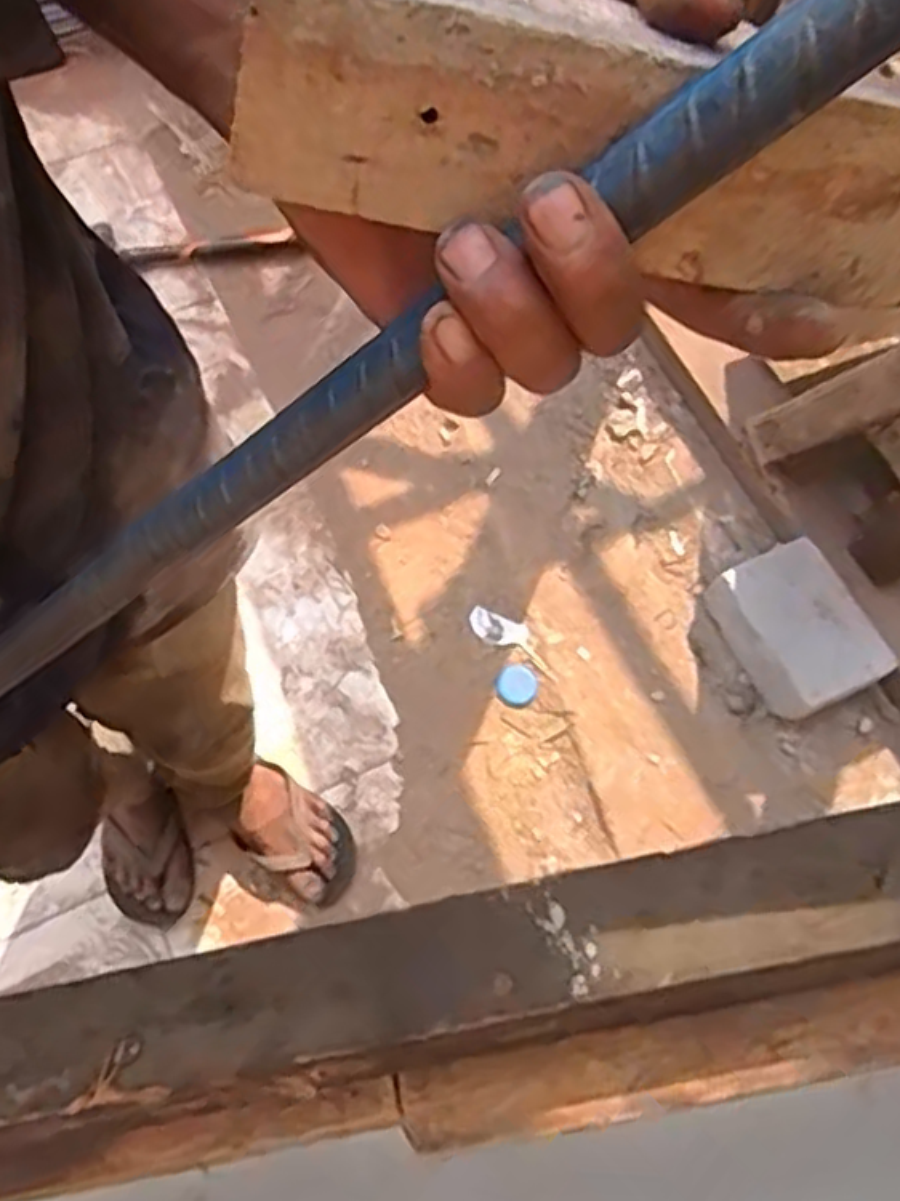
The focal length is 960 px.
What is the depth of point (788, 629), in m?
1.230
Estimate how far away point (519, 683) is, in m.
1.321
